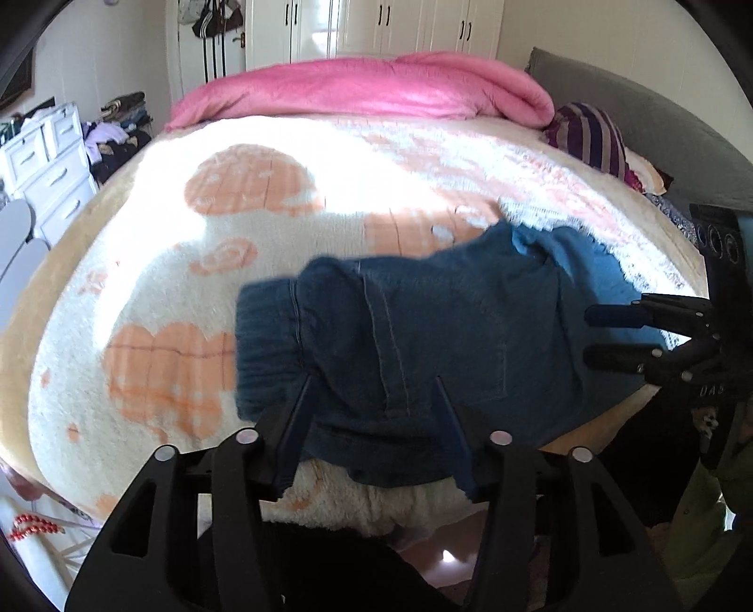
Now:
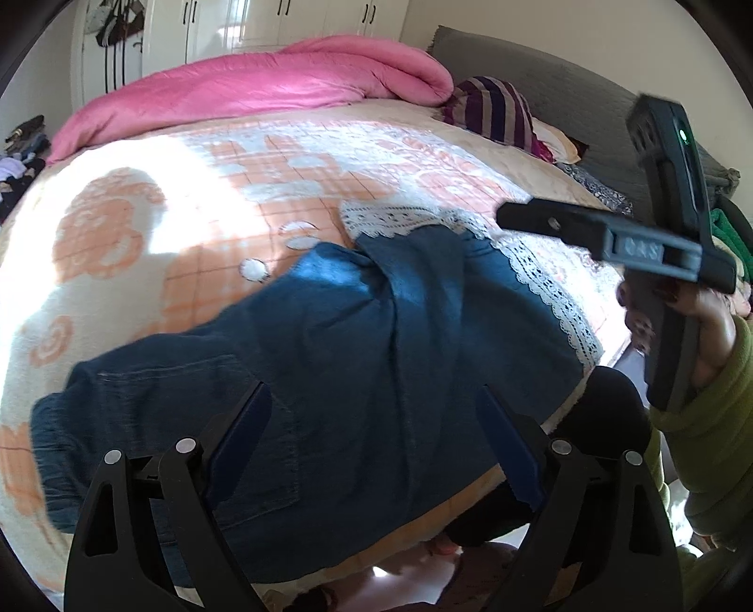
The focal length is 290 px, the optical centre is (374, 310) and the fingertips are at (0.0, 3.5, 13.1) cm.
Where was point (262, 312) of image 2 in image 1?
[474, 258]
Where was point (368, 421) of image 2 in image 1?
[550, 343]
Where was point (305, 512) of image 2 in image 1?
[512, 404]
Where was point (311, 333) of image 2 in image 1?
[506, 280]
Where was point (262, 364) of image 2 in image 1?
[484, 289]
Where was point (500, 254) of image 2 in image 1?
[613, 258]
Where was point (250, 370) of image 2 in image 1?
[477, 291]
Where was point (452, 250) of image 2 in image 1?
[585, 246]
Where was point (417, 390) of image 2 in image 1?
[576, 331]
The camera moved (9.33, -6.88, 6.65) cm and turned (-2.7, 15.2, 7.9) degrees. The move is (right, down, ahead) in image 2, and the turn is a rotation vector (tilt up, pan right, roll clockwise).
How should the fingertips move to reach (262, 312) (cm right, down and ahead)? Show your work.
Match in image 1: (474, 258)
Lens distortion: too large to triangulate
Depth by eye ≈ 20.3 cm
Right of the camera ≈ -8.2 cm
Down from the camera ≈ 0.1 cm
From the fingertips = (right, down, depth) - fingertips = (-8.2, 0.1, 20.3) - (0.0, 3.5, 13.1) = (-8.2, -3.4, 7.2) cm
Between the fingers? no
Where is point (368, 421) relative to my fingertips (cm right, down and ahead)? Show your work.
Match in image 1: (550, 343)
Lens distortion: significant, but it mostly cancels in the depth
Corrected for the turn = (550, 343) rotated by (2.7, -15.2, -7.9) degrees = (459, 310)
Shift in y = 310 - 421 = -111 px
Pixels from centre = 310 - 310 = 0 px
Depth = (focal length * move down - pixels from centre * move ahead) / shift = (290 * (-6.88) - 0 * 6.65) / (-111) = (-1995.2 - 0) / (-111) = -1995.2 / (-111) = 18.0 cm
Right of the camera ≈ -0.3 cm
Down from the camera ≈ 7.2 cm
From the fingertips = (right, down, depth) - fingertips = (-0.3, 7.2, 18.0) - (0.0, 3.5, 13.1) = (-0.3, 3.7, 4.9) cm
Between the fingers? no
